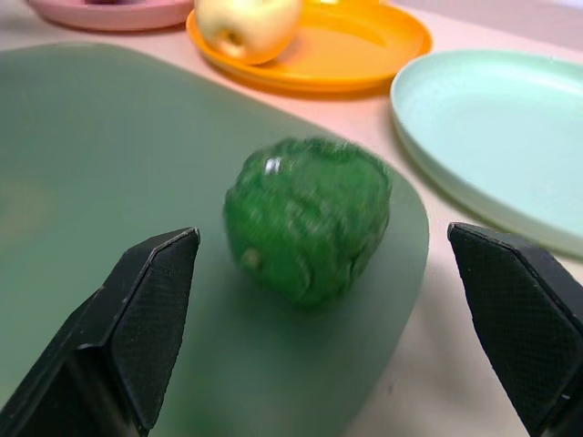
Q: Depth of pixel column 411, row 73 from the viewer? Roughly is fine.
A: Roughly 25 centimetres from the viewpoint.
Q: What distance separates pixel column 267, row 158 from the camera? Roughly is fine.
A: It's 12 centimetres away.
Q: If you stretched a string from pixel column 267, row 158 straight to pixel column 96, row 35, how long would it be? Roughly is fine.
A: roughly 27 centimetres
Q: What's the camera depth reading for pixel column 170, row 49? Roughly is fine.
A: Its depth is about 29 centimetres.
Q: What's the distance from my viewpoint to pixel column 536, row 65? Roughly is fine.
A: Roughly 27 centimetres from the viewpoint.
Q: From pixel column 411, row 73, how far is pixel column 119, row 295? Roughly is fine.
A: Estimated: 25 centimetres.
Q: Distance of pixel column 119, row 295 from the lens? Roughly is fine.
A: Roughly 6 centimetres from the viewpoint.
